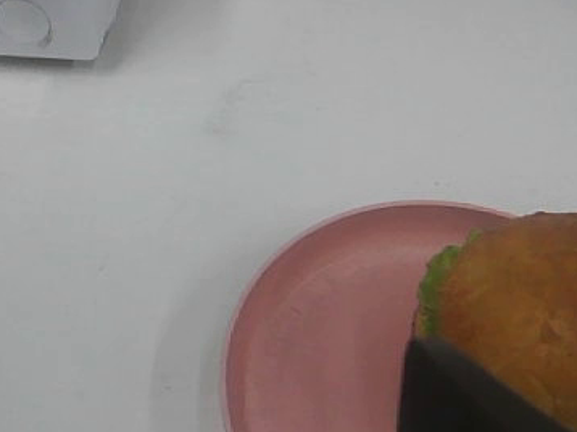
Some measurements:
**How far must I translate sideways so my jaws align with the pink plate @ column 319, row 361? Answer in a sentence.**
For the fingers to line up with the pink plate @ column 319, row 361, the hand should shift 7.3 cm right.

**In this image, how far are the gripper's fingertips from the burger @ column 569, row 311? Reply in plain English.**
Straight-line range from the fingertips to the burger @ column 569, row 311: 19.8 cm.

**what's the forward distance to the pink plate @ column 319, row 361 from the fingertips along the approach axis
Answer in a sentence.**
In the gripper's forward direction, the gap from the tips to the pink plate @ column 319, row 361 measures 22.3 cm.

